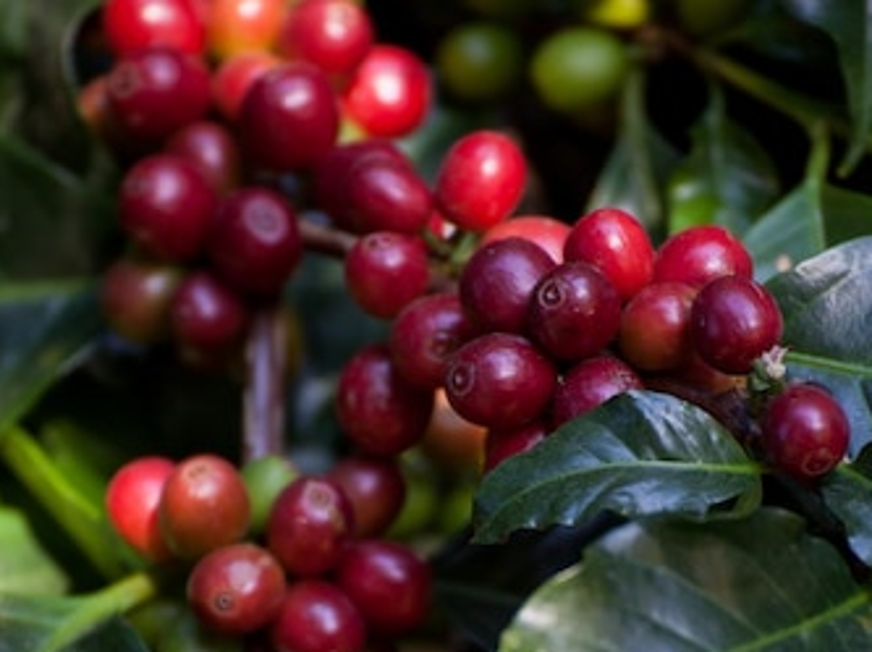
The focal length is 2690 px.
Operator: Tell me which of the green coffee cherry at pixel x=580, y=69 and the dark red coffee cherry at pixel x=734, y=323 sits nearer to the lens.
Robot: the dark red coffee cherry
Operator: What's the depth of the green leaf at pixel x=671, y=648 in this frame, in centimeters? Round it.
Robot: 32 cm
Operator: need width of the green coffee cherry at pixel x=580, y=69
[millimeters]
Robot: 14 mm
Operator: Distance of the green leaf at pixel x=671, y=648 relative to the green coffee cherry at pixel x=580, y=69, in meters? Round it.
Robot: 0.16 m
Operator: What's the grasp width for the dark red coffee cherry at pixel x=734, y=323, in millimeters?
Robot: 12 mm
